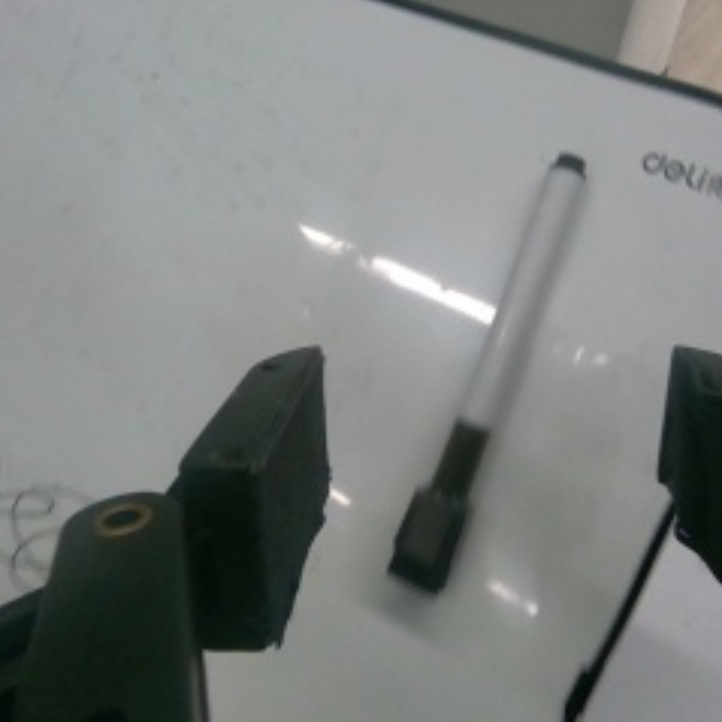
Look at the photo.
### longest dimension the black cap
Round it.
0.03 m.

